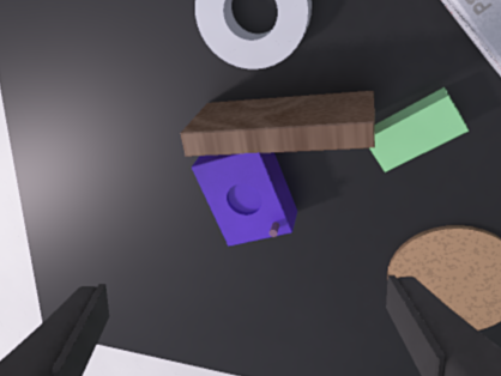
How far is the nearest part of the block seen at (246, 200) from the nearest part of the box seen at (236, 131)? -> 8 mm
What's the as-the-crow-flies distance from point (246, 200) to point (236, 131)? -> 71 mm
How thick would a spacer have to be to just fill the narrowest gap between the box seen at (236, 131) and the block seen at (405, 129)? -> 7 mm
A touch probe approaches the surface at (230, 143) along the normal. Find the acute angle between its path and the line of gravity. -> 0 degrees
